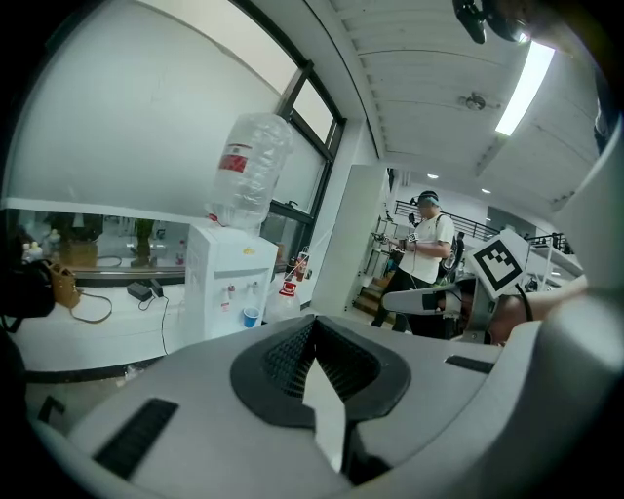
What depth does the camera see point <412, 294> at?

17cm.

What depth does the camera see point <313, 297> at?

181cm.

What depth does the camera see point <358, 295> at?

234cm.

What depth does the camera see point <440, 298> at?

15cm.

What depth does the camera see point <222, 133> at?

77cm.

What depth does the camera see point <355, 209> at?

162cm.

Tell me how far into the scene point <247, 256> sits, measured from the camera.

51cm.

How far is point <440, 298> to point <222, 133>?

131cm.

